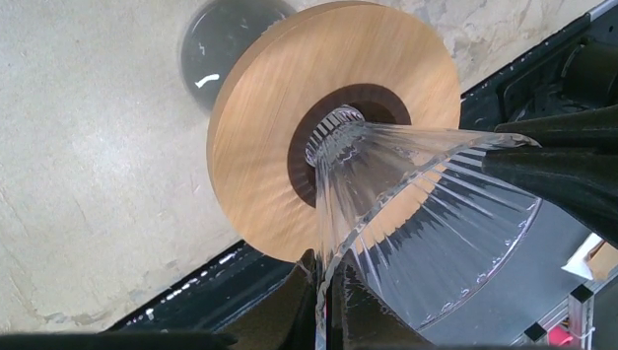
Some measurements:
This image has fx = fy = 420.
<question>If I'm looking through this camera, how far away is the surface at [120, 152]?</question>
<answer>That's 11.4 in.</answer>
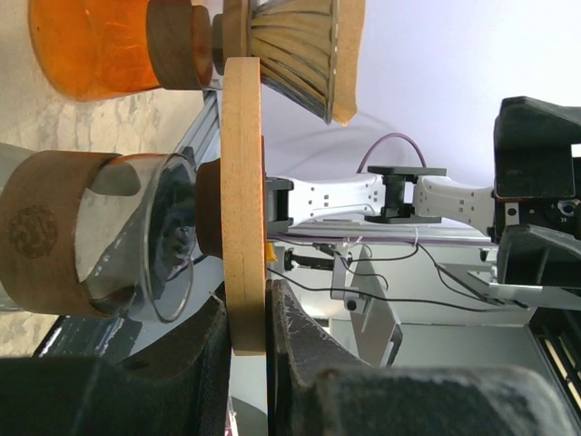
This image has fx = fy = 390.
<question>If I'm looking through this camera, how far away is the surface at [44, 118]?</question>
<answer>That's 10.4 in.</answer>
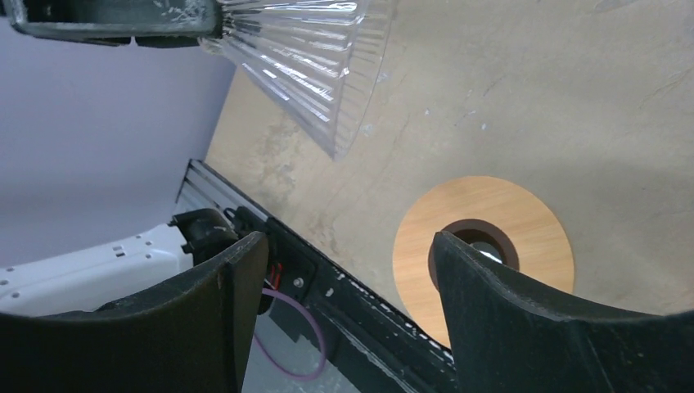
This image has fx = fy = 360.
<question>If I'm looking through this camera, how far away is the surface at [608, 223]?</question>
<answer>That's 12.2 in.</answer>
